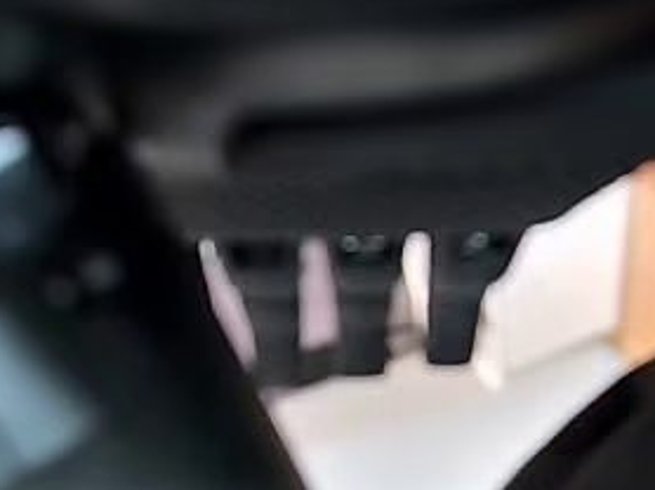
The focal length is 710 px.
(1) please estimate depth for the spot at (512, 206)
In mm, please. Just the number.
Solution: 78
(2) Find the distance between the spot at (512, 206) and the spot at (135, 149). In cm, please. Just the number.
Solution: 3.9
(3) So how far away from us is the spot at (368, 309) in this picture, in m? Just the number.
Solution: 0.161
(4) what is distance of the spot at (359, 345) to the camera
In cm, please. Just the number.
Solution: 17.0
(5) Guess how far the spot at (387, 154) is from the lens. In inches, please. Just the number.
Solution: 2.7
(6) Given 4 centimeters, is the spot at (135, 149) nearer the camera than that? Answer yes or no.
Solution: No
